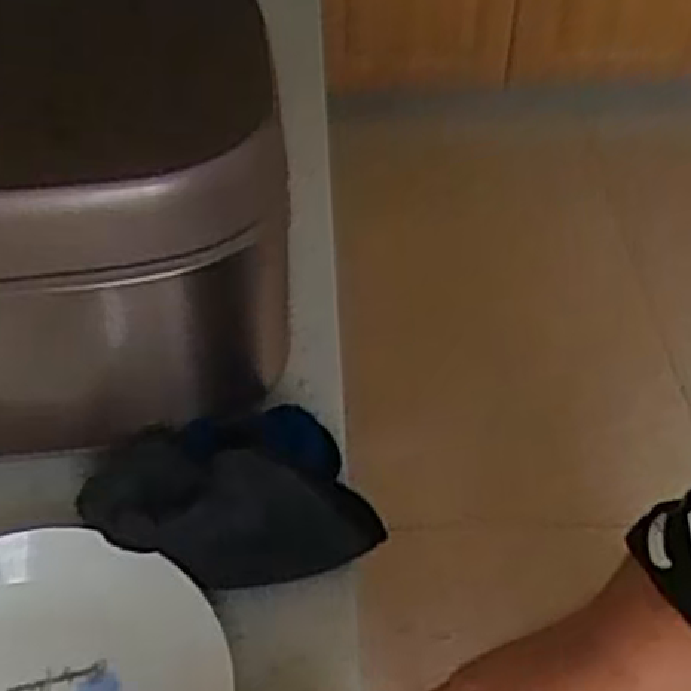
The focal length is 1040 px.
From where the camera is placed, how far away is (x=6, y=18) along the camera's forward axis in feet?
2.129

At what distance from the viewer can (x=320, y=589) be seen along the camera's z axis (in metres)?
0.580

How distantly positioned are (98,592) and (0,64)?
0.361 meters

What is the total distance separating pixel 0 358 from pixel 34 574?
13.8 cm

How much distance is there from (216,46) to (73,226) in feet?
0.867

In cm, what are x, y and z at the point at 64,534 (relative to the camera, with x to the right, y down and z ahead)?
(-15.3, 10.2, 55.7)

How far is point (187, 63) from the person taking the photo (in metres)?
0.712

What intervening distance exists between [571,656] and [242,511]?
0.226 m

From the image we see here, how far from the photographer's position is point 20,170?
741 millimetres

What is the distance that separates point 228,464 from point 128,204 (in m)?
0.156

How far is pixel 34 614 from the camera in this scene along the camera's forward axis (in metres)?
0.535

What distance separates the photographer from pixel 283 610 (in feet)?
1.876

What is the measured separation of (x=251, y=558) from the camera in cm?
55.5

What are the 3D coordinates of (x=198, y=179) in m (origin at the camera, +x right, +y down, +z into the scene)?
(-0.072, -0.081, 0.497)

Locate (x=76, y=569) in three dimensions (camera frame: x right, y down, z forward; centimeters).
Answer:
(-14.3, 11.8, 54.5)

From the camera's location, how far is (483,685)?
355 mm

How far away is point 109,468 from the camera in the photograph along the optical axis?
0.584m
